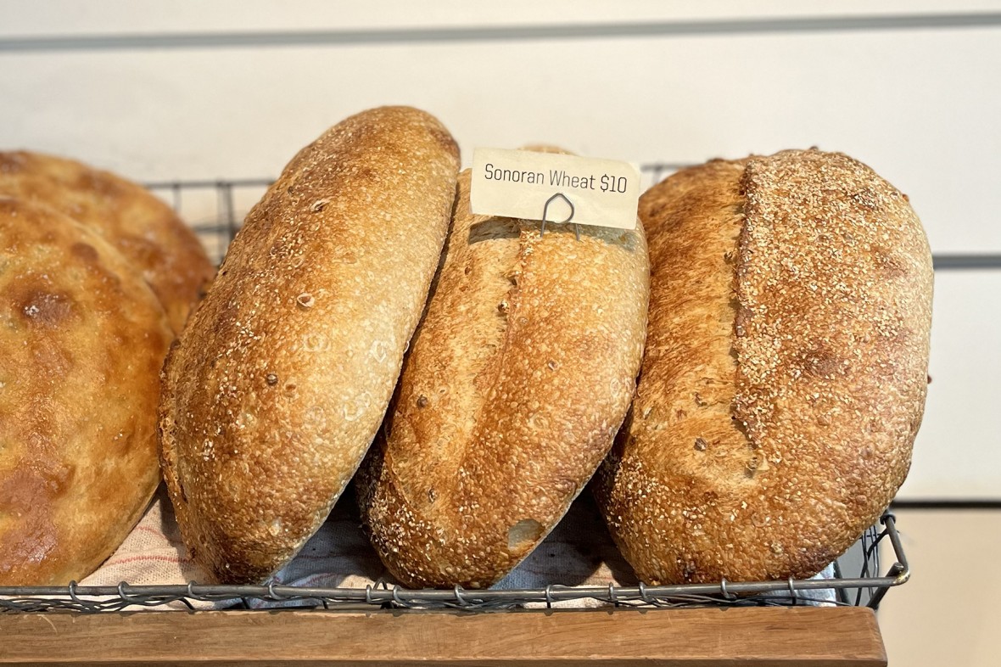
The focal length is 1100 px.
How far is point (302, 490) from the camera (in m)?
0.52
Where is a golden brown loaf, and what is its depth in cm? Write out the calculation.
Location: (304, 339)
Endpoints: (204, 564), (405, 107)
Apparent size = √((405 - 204)² + (564 - 107)²) = 499 px
Actual size ≈ 24.5 cm
Distance = focal length × actual size / apparent size = 1100 × 24.5 / 499 = 54.0 cm
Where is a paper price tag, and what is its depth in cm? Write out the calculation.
Location: (554, 178)
Endpoints: (473, 178), (638, 196)
Apparent size = √((638 - 473)² + (196 - 178)²) = 166 px
Actual size ≈ 8.6 cm
Distance = focal length × actual size / apparent size = 1100 × 8.6 / 166 = 57.0 cm
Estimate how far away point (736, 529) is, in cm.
52.5
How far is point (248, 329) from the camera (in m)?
0.54
